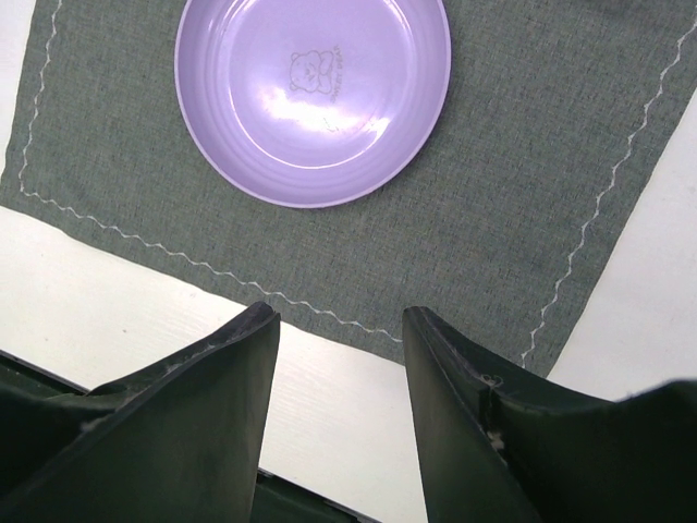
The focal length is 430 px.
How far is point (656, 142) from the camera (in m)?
0.292
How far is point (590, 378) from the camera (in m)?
0.320
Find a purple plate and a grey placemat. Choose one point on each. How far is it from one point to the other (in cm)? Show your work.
Purple plate: at (310, 98), depth ≈ 32.3 cm
Grey placemat: at (494, 233), depth ≈ 31.8 cm
Gap in the image plane ≈ 17.1 cm
Depth gap = 32.3 − 31.8 = 0.5 cm
Total distance = √(gap in the image plane² + depth gap²) = √(17.1² + 0.5²) = 17.1 cm
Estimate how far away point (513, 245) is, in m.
0.317
